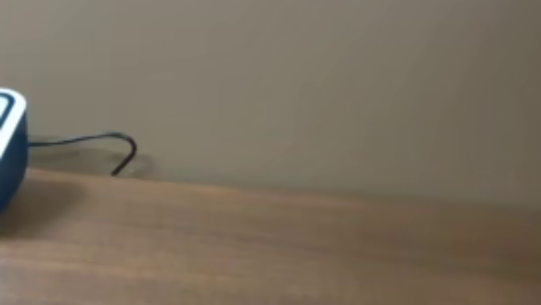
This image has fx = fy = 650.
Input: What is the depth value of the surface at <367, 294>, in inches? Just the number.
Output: 18.8
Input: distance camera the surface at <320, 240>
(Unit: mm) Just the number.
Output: 549
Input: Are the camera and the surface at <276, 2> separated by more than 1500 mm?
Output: no
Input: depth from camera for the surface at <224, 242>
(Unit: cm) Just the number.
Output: 53.0
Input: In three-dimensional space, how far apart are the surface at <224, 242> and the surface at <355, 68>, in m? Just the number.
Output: 0.210
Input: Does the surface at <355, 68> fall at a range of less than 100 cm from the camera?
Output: yes
